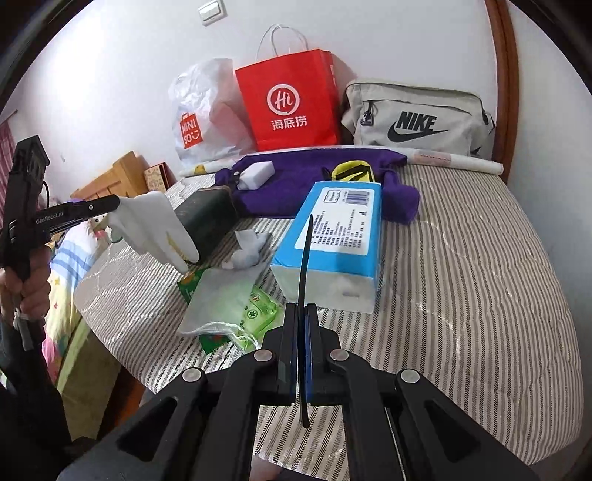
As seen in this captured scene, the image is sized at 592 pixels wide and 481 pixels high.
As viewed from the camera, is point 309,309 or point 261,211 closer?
point 309,309

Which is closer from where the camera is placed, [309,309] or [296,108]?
[309,309]

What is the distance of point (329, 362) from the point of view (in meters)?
0.07

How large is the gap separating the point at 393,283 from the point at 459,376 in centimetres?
12.2

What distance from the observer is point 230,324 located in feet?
0.60

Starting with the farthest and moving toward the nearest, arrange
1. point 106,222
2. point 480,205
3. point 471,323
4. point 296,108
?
1. point 296,108
2. point 480,205
3. point 106,222
4. point 471,323

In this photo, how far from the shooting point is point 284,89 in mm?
448

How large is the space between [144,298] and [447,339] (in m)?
0.39

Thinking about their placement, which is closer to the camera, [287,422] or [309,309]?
[309,309]

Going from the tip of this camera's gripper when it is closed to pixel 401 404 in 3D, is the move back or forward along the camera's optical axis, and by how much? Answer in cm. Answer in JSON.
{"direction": "back", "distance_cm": 7.3}

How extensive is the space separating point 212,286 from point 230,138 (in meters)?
0.49

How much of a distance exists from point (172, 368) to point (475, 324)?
1.045ft

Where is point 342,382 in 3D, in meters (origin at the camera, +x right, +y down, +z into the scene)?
(0.014, 0.045, 0.069)

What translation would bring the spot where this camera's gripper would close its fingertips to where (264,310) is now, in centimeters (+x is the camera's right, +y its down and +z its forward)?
(-3.4, 1.6, 7.0)

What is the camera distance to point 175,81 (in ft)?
1.49

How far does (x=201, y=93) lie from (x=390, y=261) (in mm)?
619

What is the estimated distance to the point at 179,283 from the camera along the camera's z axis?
0.28 metres

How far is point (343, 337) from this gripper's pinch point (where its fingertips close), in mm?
88

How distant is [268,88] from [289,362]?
59.0 cm

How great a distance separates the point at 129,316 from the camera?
258 mm

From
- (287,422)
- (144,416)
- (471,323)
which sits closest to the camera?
(144,416)

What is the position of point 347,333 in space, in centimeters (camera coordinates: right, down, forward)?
(4.3, 7.5, 19.9)

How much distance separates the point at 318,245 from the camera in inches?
7.83

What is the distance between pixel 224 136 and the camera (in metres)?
0.54

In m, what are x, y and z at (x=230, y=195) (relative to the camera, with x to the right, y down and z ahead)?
(-0.113, -0.091, 0.345)

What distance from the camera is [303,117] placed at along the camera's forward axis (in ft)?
1.61

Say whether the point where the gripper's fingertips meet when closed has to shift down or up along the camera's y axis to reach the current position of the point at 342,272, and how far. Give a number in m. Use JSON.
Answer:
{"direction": "up", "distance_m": 0.021}
